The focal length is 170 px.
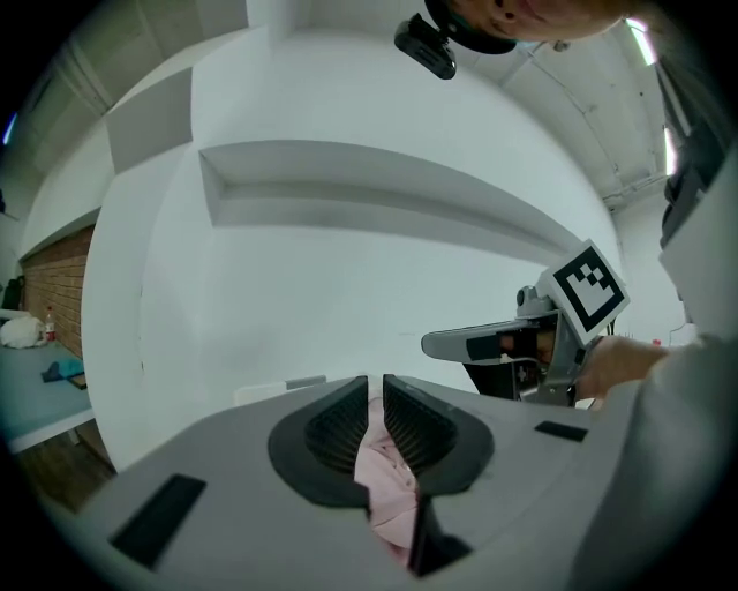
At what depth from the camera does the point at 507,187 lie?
16.60 inches

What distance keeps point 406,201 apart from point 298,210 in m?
0.33

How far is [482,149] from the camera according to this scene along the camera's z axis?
0.42 m

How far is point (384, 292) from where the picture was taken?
47.1 centimetres

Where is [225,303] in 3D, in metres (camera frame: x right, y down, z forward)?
(-0.387, 0.024, 0.380)

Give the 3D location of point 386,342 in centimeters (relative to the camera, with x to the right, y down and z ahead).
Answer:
(4.0, 13.1, 46.0)

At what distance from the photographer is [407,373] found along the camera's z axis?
0.46 m

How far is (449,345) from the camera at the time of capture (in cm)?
14.3

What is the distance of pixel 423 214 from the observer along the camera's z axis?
52.0 cm

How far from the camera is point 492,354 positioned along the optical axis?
0.12m

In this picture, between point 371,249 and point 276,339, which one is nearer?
point 276,339

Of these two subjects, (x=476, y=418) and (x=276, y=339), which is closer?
(x=476, y=418)

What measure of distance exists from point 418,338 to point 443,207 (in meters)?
0.45

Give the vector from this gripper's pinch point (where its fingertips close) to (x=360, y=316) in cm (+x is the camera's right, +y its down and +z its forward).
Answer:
(-3.9, 0.6, 34.2)

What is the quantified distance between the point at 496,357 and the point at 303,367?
420mm

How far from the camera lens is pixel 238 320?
38.4 cm

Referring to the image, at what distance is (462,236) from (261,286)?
0.64m

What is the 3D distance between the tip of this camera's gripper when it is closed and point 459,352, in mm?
74

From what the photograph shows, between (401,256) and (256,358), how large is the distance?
481 millimetres

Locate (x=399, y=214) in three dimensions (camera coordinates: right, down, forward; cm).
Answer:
(8.4, -24.5, 50.2)

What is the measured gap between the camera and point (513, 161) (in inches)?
18.29

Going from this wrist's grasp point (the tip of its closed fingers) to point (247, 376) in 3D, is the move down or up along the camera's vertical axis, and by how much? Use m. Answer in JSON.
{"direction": "down", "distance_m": 0.163}

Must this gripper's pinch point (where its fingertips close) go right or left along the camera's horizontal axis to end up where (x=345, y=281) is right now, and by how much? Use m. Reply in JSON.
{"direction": "left", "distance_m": 0.078}

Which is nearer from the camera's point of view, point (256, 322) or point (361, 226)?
point (256, 322)

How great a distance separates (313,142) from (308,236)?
0.23 metres
